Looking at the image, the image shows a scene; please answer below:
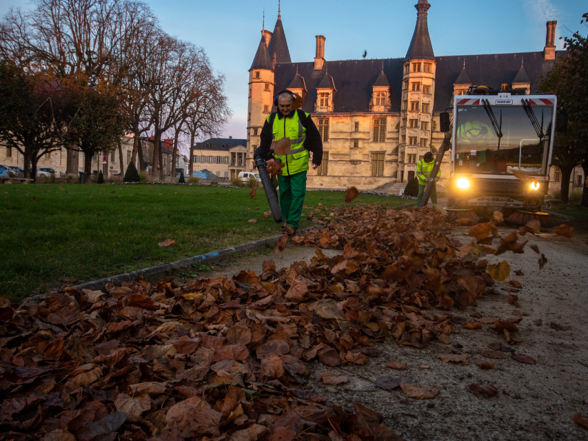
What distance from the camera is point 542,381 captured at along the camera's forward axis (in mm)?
2632

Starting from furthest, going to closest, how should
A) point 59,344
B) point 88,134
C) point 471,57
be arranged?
point 471,57 > point 88,134 > point 59,344

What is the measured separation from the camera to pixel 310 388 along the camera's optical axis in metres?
2.42

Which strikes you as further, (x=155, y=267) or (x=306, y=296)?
(x=155, y=267)

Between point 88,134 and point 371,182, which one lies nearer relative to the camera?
point 88,134

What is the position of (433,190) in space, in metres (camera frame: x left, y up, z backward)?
(-5.08, 1.09, -16.61)

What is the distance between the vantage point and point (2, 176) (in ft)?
122

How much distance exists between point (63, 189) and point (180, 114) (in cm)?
2641

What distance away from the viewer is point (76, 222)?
22.9 ft

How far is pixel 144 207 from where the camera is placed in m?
10.6

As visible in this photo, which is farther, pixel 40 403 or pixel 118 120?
pixel 118 120

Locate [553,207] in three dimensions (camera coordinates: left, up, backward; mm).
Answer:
(-14683, 720, -25925)

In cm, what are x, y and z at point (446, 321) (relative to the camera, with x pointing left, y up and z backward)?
(-121, -80, -363)

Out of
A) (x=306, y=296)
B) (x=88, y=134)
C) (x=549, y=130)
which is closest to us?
(x=306, y=296)

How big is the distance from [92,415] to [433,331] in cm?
234

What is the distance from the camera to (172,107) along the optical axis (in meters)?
42.1

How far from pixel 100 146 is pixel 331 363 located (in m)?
37.4

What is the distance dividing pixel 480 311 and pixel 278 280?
5.99ft

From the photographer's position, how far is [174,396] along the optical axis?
84.4 inches

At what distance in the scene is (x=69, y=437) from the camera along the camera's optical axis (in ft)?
5.90

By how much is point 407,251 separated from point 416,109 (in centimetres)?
5474

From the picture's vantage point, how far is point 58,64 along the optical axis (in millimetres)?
35702

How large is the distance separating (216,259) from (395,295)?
226cm
